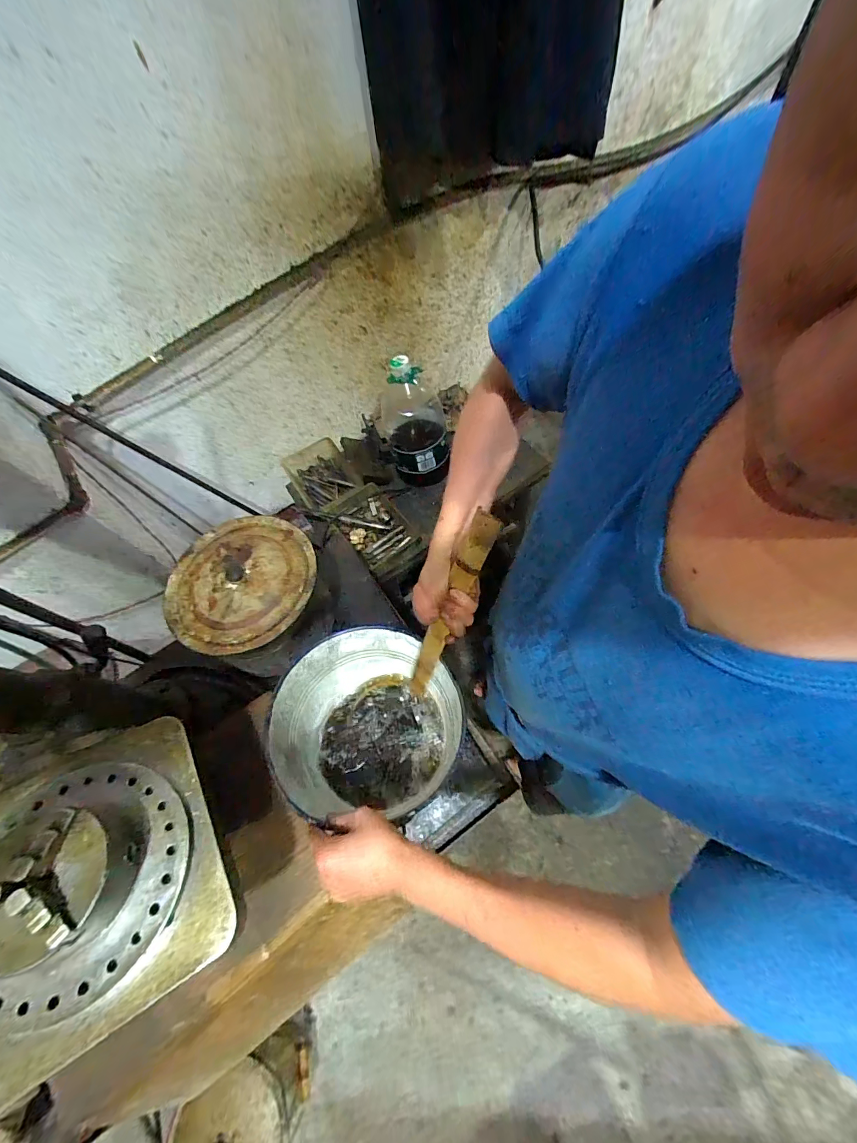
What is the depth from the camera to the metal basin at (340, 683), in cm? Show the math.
Opposite edges: (266, 729), (463, 729)
Real span across the line of sight: about 28.4 cm
Apparent span = 463 - 266 = 197 px
Focal length: about 400 px
Distance from the camera = focal length * real span / apparent span = 400 * 28.4 / 197 = 57.7 cm
